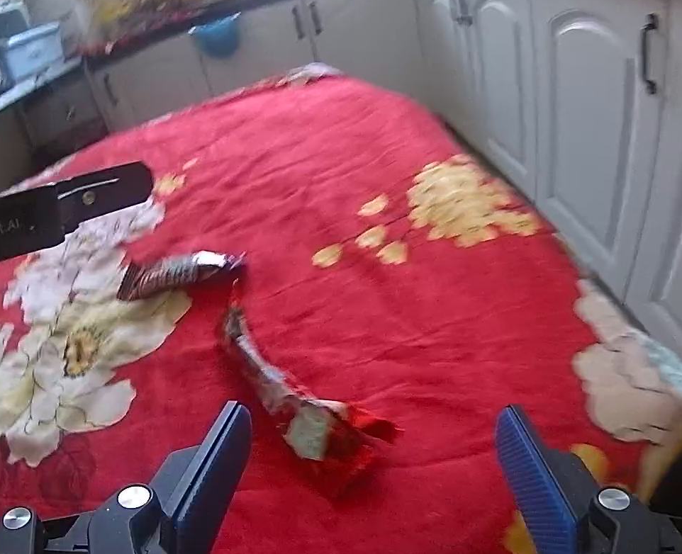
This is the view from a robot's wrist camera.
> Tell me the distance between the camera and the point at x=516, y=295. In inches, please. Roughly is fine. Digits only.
7
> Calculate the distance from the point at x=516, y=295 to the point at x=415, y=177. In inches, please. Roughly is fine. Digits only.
5
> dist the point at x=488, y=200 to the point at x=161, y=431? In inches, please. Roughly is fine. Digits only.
8
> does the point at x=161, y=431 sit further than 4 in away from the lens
yes
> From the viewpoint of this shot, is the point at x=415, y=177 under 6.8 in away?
no
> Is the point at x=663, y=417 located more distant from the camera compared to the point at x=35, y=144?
no
